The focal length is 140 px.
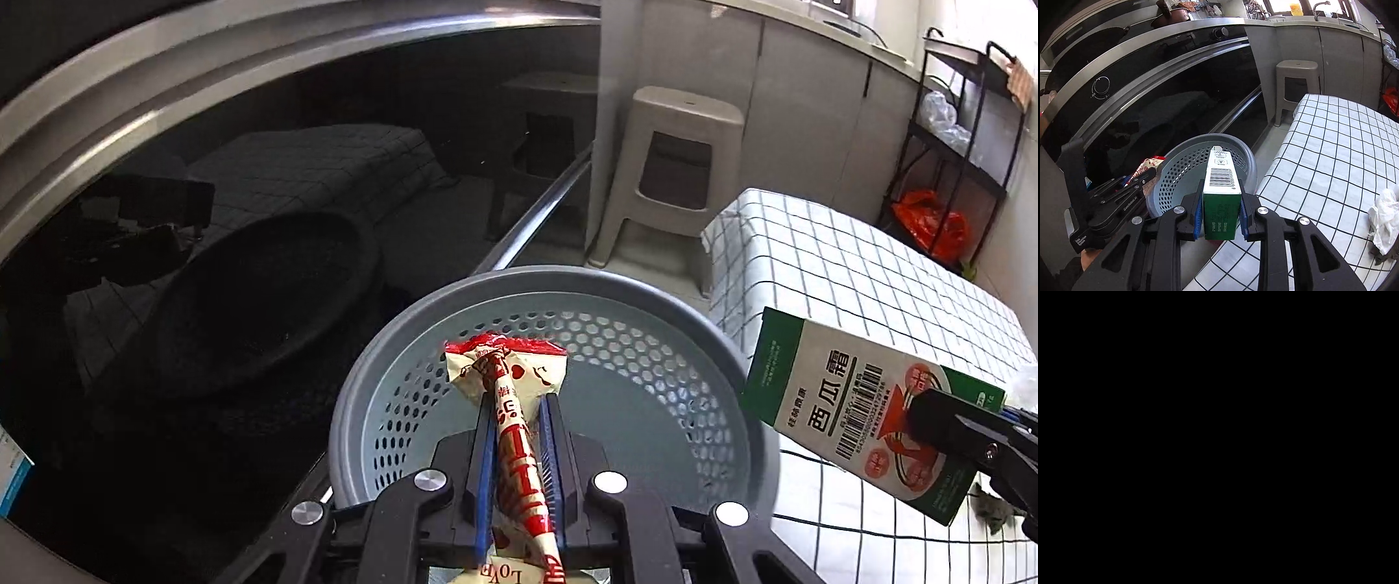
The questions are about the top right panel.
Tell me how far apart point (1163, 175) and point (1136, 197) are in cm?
23.1

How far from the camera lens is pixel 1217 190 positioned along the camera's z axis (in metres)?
0.09

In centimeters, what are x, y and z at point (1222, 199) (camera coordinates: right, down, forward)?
(0.1, 3.1, 8.8)

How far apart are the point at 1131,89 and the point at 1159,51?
135mm

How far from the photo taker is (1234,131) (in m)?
0.64

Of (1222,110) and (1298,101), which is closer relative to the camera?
(1222,110)

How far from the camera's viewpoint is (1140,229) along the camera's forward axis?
5.6cm

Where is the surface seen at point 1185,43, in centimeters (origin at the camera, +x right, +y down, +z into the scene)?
(-10.9, -34.1, 32.1)

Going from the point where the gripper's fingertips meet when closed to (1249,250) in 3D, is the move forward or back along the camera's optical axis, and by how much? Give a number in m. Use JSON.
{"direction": "forward", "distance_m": 0.039}

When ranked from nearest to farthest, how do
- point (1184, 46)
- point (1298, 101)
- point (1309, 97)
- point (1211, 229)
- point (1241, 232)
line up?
1. point (1211, 229)
2. point (1241, 232)
3. point (1184, 46)
4. point (1309, 97)
5. point (1298, 101)

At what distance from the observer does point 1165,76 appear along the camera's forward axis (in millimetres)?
327

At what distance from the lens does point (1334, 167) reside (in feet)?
0.67

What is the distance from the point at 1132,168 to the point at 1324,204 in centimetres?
46.0

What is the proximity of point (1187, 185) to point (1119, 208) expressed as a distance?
327 mm

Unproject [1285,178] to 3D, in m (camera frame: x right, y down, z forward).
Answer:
(0.123, 0.048, 0.234)

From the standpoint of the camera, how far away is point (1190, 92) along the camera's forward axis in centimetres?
40.4

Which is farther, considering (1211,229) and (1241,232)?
(1241,232)

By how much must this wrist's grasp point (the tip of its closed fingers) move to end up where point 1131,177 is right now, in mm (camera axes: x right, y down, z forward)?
(-139, 3, 51)

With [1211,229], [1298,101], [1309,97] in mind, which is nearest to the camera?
[1211,229]

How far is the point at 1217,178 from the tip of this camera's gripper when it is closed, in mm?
29

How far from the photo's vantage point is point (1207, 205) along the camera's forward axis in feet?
0.29

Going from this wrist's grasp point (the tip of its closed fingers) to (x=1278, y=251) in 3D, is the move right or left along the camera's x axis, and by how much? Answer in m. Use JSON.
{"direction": "right", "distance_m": 0.025}

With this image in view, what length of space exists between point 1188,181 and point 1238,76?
0.48 meters

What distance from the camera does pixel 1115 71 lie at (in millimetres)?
215

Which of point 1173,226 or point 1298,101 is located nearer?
point 1173,226

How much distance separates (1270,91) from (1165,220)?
0.94 m

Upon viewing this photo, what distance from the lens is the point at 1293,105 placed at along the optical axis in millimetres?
794
